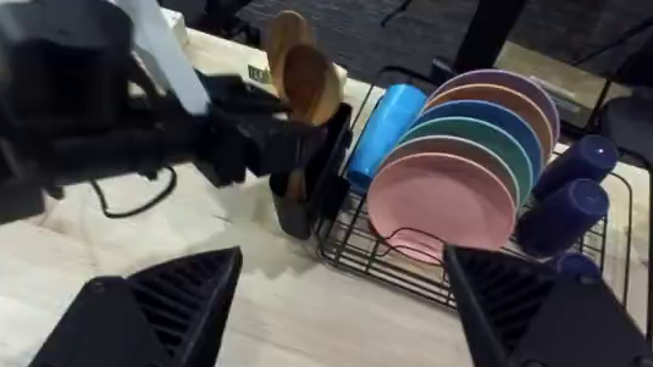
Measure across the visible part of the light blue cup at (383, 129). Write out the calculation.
True size ~ 16.0 cm
Endpoints: (350, 182), (412, 86)
Size in the image = sqrt((412 - 350)**2 + (182 - 86)**2) = 114 px
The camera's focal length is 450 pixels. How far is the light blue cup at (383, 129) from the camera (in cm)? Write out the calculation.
Distance = focal length * true size / size in the image = 450 * 16.0 / 114 = 63.2 cm
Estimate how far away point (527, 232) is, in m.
0.60
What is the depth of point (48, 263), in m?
0.55
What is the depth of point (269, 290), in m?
0.56
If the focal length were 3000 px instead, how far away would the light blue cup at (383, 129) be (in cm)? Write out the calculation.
Distance = focal length * true size / size in the image = 3000 * 16.0 / 114 = 421.1 cm
